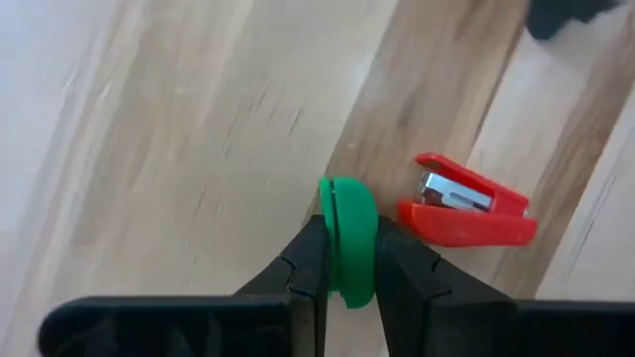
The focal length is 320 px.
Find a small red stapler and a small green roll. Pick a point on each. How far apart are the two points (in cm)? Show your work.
Small red stapler: pixel (464, 206), depth ≈ 9.6 cm
Small green roll: pixel (346, 238), depth ≈ 9.1 cm
Offset in the image plane ≈ 3.7 cm
Depth offset = 9.6 - 9.1 = 0.5 cm
Distance = sqrt(offset in the image plane^2 + depth offset^2) = sqrt(3.7^2 + 0.5^2) = 3.7 cm
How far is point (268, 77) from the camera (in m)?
0.105
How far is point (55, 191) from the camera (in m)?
0.105
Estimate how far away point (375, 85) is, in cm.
10.7
